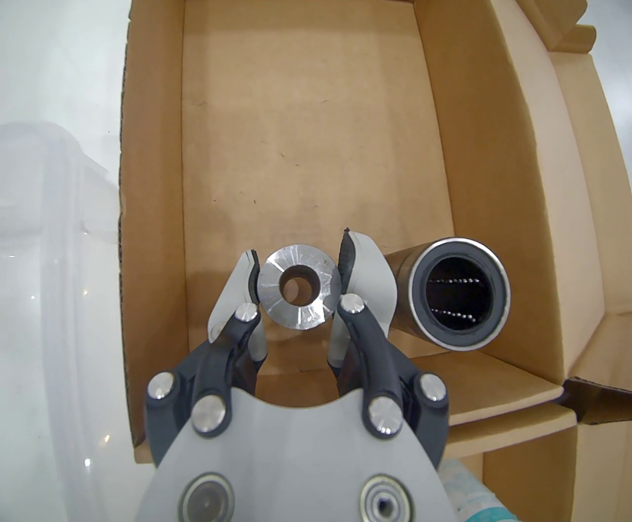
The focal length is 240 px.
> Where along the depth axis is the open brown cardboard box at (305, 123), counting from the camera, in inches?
About 7.0in.
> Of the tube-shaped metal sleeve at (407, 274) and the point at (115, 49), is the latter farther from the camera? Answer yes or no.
Yes.
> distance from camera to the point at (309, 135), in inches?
About 7.0in.
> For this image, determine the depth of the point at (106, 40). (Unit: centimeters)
About 17.6cm.
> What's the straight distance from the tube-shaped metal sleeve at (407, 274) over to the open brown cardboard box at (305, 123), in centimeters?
About 13.8cm.
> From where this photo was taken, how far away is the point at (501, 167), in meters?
About 0.141m.
